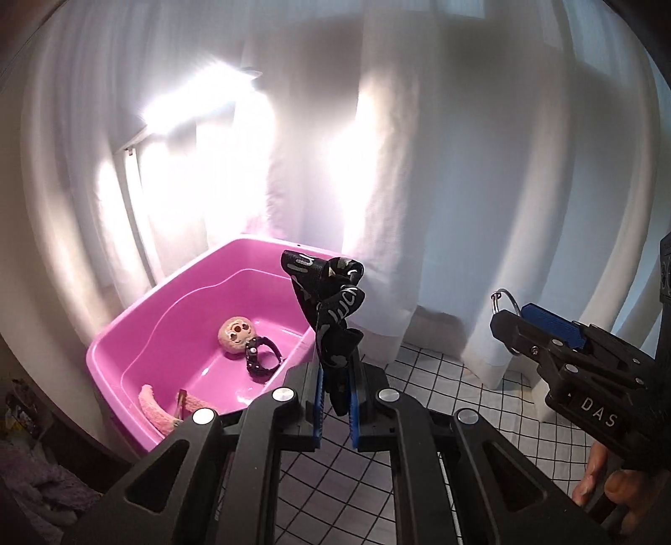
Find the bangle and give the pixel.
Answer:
(505, 300)

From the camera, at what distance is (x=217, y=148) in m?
0.399

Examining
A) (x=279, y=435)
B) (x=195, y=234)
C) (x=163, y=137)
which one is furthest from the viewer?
(x=195, y=234)

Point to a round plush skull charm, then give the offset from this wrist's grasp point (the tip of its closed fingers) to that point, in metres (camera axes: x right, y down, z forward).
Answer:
(237, 331), offset (-0.179, 0.059, 0.312)

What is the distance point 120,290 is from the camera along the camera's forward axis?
40.2 centimetres

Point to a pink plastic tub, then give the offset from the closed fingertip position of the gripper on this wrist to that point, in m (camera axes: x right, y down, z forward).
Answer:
(126, 336), offset (-0.282, 0.040, 0.127)

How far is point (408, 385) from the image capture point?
1.324 ft

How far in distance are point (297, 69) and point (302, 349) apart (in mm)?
392

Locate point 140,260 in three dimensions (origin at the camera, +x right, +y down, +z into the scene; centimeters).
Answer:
(-44.5, -4.6, 46.3)

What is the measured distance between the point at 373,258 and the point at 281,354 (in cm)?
24.2

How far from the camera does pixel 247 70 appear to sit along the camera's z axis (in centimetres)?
22.3

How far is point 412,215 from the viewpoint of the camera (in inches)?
11.76

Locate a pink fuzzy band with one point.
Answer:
(159, 409)

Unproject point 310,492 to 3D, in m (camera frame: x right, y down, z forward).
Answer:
(-0.033, 0.278, 0.253)

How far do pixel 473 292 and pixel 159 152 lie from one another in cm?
65.8

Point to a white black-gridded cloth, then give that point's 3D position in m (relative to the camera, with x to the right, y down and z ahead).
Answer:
(440, 377), at (0.186, 0.174, 0.411)

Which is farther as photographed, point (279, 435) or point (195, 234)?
point (195, 234)

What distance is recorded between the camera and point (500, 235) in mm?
306

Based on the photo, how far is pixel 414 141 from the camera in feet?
0.810

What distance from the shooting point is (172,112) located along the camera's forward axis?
294 millimetres

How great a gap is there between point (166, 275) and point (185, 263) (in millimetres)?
59

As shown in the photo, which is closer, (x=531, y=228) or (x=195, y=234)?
(x=531, y=228)

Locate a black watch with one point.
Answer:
(262, 356)
